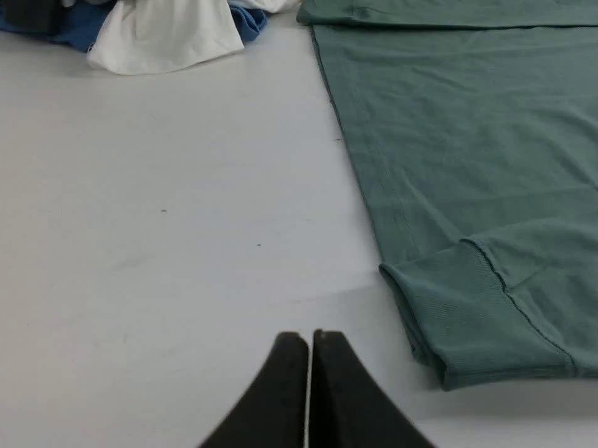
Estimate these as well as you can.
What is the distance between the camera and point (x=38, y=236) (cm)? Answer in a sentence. It's 35.1 cm away.
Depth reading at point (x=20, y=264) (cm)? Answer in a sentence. It's about 33.1 cm away.
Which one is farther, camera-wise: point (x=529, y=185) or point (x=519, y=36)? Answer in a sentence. My answer is point (x=519, y=36).
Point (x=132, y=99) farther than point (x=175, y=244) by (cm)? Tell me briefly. Something like 15.1 cm.
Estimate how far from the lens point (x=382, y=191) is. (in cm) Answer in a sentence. That's 37.8 cm.
